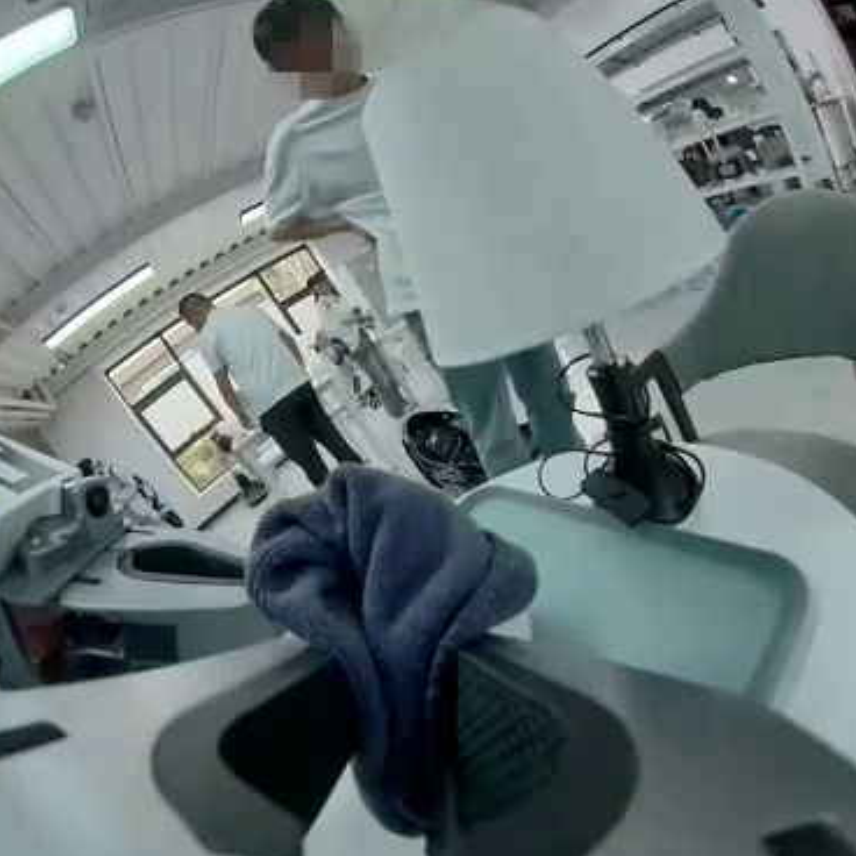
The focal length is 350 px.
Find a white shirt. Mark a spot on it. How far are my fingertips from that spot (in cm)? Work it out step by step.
Where the fingertips would meet: pixel (373, 617), depth ≈ 10.7 cm
White shirt: pixel (240, 345), depth ≈ 167.9 cm
Forward = object depth − fingertip depth = 167.9 − 10.7 = 157.2 cm
Right of the fingertips ≈ -79.0 cm
Down from the fingertips ≈ -60.2 cm
Total distance = √(forward² + right² + down²) = √(157.2² + (-79.0)² + (-60.2)²) = 185.9 cm
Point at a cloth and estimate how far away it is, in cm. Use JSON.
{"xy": [371, 568], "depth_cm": 9.1}
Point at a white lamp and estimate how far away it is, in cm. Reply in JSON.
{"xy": [547, 212], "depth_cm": 13.4}
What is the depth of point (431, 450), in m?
1.693
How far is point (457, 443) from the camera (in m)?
1.724
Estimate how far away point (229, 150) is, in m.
2.170
